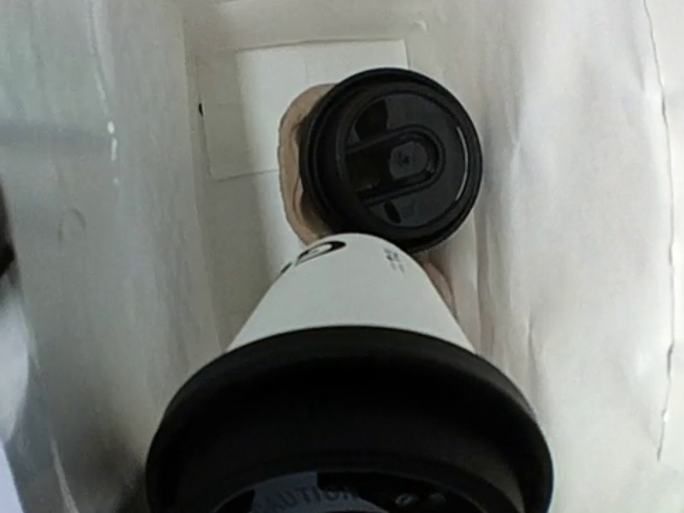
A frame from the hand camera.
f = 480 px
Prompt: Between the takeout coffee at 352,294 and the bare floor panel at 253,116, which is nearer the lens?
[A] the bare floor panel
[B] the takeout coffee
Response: B

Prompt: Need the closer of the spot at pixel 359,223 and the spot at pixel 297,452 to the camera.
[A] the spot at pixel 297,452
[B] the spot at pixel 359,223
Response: A

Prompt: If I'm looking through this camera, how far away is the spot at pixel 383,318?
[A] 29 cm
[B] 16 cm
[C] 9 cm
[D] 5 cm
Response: C

